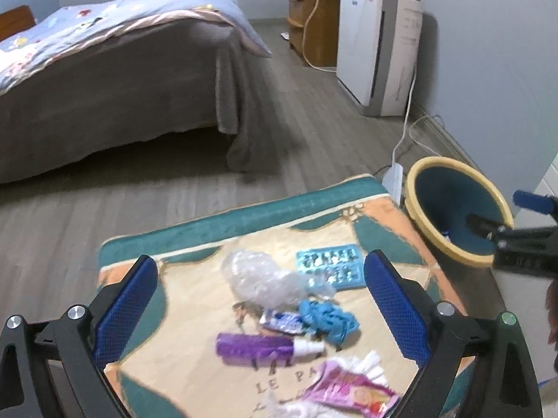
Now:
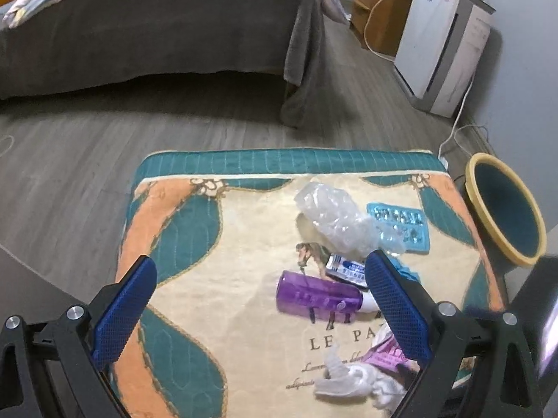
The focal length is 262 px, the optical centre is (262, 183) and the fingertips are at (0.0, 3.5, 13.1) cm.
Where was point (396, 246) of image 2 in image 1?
[325, 290]
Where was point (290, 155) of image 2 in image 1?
[218, 222]
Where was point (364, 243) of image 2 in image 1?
[290, 295]
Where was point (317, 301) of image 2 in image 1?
[251, 354]
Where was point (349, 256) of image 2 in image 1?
[280, 308]
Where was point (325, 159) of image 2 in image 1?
[251, 219]
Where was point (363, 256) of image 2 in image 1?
[296, 305]
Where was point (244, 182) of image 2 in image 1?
[181, 257]
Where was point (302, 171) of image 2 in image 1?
[230, 235]
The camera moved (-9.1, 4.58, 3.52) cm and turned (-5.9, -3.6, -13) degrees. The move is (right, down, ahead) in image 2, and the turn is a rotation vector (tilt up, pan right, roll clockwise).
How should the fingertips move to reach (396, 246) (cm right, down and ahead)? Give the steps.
Same point in image 1: (325, 290)
Lens distortion: too large to triangulate
Depth ≈ 27.9 cm
Right of the camera ≈ 16.1 cm
Down from the camera ≈ 7.6 cm
Offset = (right, down, depth) - fingertips = (16.1, 7.6, 27.9) - (0.0, 3.5, 13.1) = (16.1, 4.1, 14.8) cm
Between the fingers? no
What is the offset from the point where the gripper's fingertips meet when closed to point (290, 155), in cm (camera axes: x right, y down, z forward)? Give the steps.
Same point in image 1: (218, 222)
Lens distortion: small
Without the rotation = (218, 222) rotated by (5.9, 3.6, 13) degrees = (230, 186)
Parallax in x = 230 - 290 = -60 px
Pixels from centre = 230 - 262 = -32 px
Depth = (focal length · move right - pixels from centre · move ahead) / parallax = (262 · (-9.1) - (-32) · 3.52) / (-60) = (-2384.2 - (-112.64)) / (-60) = -2271.56 / (-60) = 37.9 cm
Right of the camera = (x - centre x) · depth / focal length = (290 - 262) · 37.9 / 262 = 4.1 cm
Down from the camera = (y - centre y) · depth / focal length = (155 - 183) · 37.9 / 262 = -4.1 cm
Offset = (right, down, depth) - fingertips = (4.1, -4.1, 37.9) - (0.0, 3.5, 13.1) = (4.1, -7.6, 24.8) cm
Between the fingers? no
